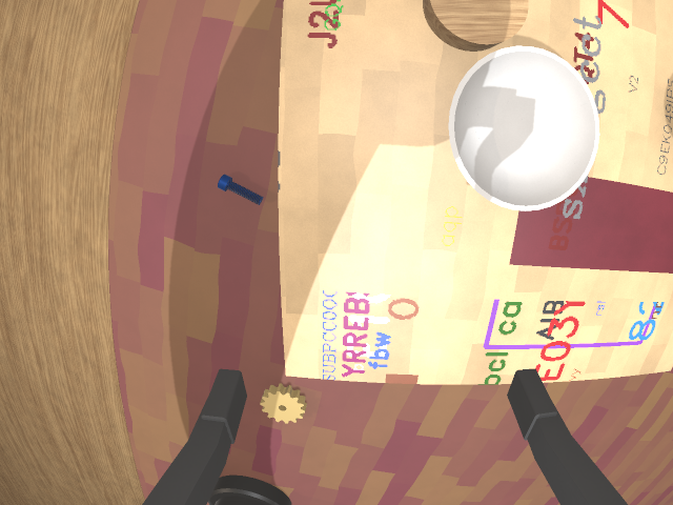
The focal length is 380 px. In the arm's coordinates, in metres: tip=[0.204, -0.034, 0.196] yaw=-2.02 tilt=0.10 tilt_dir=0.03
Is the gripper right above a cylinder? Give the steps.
Cylinder: pixel (475, 21)
Spot straight below the gripper: (378, 253)
Offset right in the image ~ 0.044 m
Offset up in the image ~ 0.136 m
Image right, in the arm's axes = (cos(yaw), sin(yaw)) = (cos(-2.02), sin(-2.02)) = (-0.434, -0.901)
Image up, in the arm's axes = (-sin(yaw), cos(yaw)) = (0.901, -0.434)
Move = offset right * image right + offset up * image up = 0.044 * (-0.434, -0.901) + 0.136 * (0.901, -0.434) = (0.103, -0.099) m
New position = tip + move = (0.204, -0.034) + (0.103, -0.099) = (0.307, -0.133) m
Length of the move = sqrt(0.103**2 + (-0.099)**2) = 0.143 m
Lined up (within 0.02 m)? 0.143 >= 0.02, so no
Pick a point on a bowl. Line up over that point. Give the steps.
Bowl: pixel (524, 128)
Spot straight below the gripper: (378, 253)
Offset right in the image ~ 0.083 m
Offset up in the image ~ 0.082 m
Image right, in the arm's axes = (cos(yaw), sin(yaw)) = (cos(-2.02), sin(-2.02)) = (-0.434, -0.901)
Image up, in the arm's axes = (-sin(yaw), cos(yaw)) = (0.901, -0.434)
Move = offset right * image right + offset up * image up = 0.083 * (-0.434, -0.901) + 0.082 * (0.901, -0.434) = (0.038, -0.110) m
New position = tip + move = (0.204, -0.034) + (0.038, -0.110) = (0.242, -0.144) m
Length of the move = sqrt(0.038**2 + (-0.110)**2) = 0.116 m
Lined up before the move (within 0.02 m)? 0.116 >= 0.02, so no
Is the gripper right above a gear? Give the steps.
Gear: pixel (283, 403)
Spot straight below the gripper: (378, 253)
Offset right in the image ~ -0.066 m
Offset up in the image ~ -0.123 m
Image right, in the arm's axes = (cos(yaw), sin(yaw)) = (cos(-2.02), sin(-2.02)) = (-0.434, -0.901)
Image up, in the arm's axes = (-sin(yaw), cos(yaw)) = (0.901, -0.434)
Move = offset right * image right + offset up * image up = -0.066 * (-0.434, -0.901) + (-0.123) * (0.901, -0.434) = (-0.082, 0.113) m
New position = tip + move = (0.204, -0.034) + (-0.082, 0.113) = (0.122, 0.079) m
Length of the move = sqrt((-0.082)**2 + 0.113**2) = 0.140 m
Lined up (within 0.02 m)? 0.140 >= 0.02, so no
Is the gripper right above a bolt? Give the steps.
Bolt: pixel (237, 188)
Spot straight below the gripper: (378, 253)
Offset right in the image ~ -0.085 m
Offset up in the image ~ 0.040 m
Image right, in the arm's axes = (cos(yaw), sin(yaw)) = (cos(-2.02), sin(-2.02)) = (-0.434, -0.901)
Image up, in the arm's axes = (-sin(yaw), cos(yaw)) = (0.901, -0.434)
Move = offset right * image right + offset up * image up = -0.085 * (-0.434, -0.901) + 0.040 * (0.901, -0.434) = (0.073, 0.059) m
New position = tip + move = (0.204, -0.034) + (0.073, 0.059) = (0.277, 0.025) m
Length of the move = sqrt(0.073**2 + 0.059**2) = 0.094 m
Lined up (within 0.02 m)? 0.094 >= 0.02, so no
